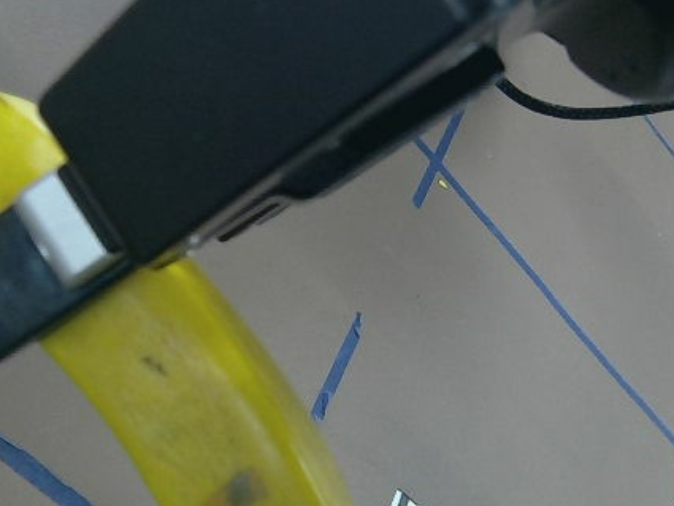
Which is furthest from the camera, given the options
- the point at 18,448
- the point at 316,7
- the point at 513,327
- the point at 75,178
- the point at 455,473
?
the point at 513,327

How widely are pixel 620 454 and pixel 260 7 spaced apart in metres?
0.691

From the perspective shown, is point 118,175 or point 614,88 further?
point 614,88

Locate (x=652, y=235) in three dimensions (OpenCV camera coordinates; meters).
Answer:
(0.360, -0.020, 0.876)

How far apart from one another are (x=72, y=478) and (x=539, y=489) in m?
0.383

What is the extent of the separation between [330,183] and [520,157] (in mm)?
637

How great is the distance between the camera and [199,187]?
93 mm

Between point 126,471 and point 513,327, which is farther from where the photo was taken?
point 513,327

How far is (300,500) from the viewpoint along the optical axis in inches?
4.67

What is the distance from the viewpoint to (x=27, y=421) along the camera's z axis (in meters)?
0.340

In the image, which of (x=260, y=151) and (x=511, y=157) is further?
(x=511, y=157)

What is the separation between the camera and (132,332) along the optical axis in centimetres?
11.8

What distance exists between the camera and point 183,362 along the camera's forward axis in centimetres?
11.9

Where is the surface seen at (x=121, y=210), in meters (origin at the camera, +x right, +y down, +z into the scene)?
(-0.029, -0.006, 0.098)

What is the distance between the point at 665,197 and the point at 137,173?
0.943 metres

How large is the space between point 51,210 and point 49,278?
1.1 centimetres

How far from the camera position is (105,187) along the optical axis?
98 mm

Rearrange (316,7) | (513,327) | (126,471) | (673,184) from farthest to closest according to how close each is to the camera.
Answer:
(673,184) → (513,327) → (126,471) → (316,7)

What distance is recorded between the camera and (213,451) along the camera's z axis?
119mm

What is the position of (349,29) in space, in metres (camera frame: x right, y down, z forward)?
(0.001, -0.024, 0.081)

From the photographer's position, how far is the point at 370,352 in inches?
20.01

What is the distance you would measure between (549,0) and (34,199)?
3.26 inches

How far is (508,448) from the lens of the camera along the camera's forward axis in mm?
580
